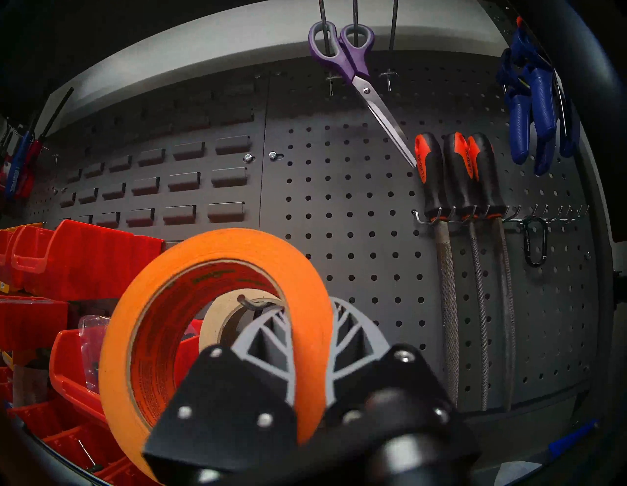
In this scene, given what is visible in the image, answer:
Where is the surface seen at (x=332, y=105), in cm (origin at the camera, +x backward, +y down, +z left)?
(-32.4, -19.2, -3.2)

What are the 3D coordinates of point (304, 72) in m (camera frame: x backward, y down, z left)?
(-0.342, -0.260, 0.008)

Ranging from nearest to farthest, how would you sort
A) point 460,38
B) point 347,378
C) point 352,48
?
point 347,378
point 352,48
point 460,38

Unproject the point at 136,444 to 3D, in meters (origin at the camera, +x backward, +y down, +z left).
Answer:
(-0.073, 0.083, 0.070)

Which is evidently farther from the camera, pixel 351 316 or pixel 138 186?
pixel 138 186

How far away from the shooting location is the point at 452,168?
0.254 m

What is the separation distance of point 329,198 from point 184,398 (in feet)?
0.867

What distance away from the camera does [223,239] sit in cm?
12.5

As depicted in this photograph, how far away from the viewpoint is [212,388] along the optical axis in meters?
0.063

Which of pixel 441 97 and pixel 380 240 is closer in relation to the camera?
pixel 380 240

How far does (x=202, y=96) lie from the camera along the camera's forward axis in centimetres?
36.1

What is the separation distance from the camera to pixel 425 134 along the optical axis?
0.871 feet

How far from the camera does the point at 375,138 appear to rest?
304 mm

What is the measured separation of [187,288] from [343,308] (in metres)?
0.086

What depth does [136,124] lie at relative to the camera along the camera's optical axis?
0.376 meters

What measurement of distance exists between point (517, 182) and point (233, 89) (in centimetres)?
43.1

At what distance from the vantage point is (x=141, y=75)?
1.876 ft

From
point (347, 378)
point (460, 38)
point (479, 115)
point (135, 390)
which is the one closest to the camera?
point (347, 378)

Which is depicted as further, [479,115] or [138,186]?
[138,186]

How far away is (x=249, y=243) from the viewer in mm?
122

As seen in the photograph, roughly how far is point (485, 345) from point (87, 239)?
407 millimetres

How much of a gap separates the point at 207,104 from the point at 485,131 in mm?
412

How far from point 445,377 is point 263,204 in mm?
294
